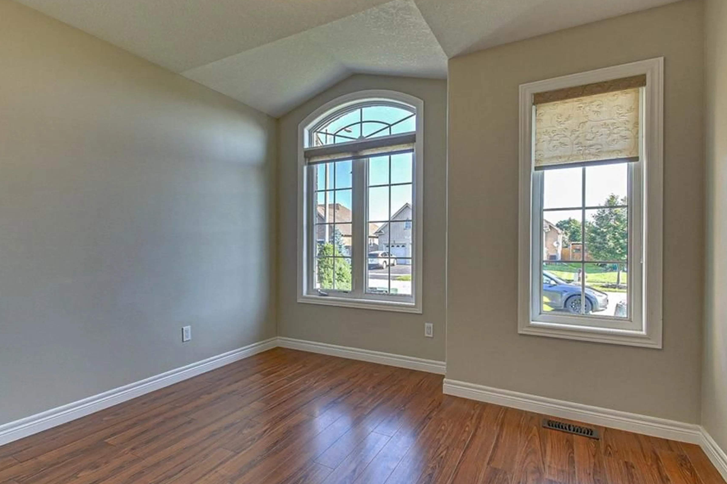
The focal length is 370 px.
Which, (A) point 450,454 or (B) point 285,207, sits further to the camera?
(B) point 285,207

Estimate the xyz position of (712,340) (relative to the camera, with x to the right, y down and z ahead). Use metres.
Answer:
(1.87, 0.53, 2.03)

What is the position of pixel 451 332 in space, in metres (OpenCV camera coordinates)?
(0.68, 0.70, 2.83)

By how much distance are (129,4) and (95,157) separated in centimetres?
100

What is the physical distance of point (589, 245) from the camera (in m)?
2.51

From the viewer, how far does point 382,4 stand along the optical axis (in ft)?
7.55

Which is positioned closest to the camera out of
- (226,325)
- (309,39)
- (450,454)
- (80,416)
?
(450,454)

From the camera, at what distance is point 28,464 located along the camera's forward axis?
1.84 metres

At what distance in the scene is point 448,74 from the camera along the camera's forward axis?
2.86 meters

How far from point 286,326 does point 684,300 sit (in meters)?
3.38

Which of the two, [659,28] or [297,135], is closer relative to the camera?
[659,28]

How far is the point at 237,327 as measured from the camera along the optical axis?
362cm

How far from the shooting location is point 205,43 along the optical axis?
268cm

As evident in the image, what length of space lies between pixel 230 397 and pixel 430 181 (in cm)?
245

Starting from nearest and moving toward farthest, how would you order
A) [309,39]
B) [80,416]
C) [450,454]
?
1. [450,454]
2. [80,416]
3. [309,39]

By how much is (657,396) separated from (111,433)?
10.8ft

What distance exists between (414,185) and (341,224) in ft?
2.96

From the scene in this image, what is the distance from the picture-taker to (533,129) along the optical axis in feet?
8.61

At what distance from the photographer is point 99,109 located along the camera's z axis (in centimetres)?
253

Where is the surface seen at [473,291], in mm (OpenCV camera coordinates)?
(813, 368, 2752)

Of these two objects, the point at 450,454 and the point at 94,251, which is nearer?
the point at 450,454

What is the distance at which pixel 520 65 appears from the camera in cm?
263

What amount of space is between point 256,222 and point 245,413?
2006 mm
